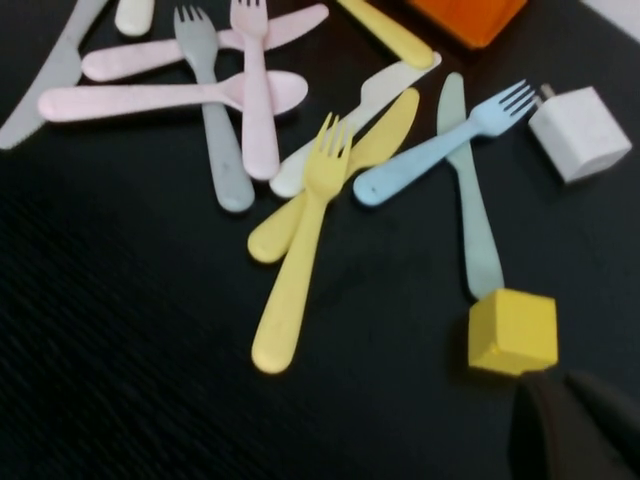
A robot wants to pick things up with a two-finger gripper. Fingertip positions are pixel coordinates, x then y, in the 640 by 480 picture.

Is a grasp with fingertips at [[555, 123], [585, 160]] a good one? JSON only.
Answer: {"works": false, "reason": "too_narrow"}

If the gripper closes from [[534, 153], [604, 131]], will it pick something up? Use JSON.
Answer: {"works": true}

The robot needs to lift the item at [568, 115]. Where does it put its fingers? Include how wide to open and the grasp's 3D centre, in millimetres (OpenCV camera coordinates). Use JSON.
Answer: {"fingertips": [[540, 102], [601, 183]], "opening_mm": 71, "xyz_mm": [173, -76, 420]}

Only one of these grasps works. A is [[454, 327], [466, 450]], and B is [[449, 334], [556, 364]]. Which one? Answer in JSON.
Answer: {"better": "B", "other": "slips"}

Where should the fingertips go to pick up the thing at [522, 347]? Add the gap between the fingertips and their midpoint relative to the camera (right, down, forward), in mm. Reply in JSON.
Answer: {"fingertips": [[441, 337], [565, 361]], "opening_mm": 74, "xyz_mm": [104, 54, 339]}

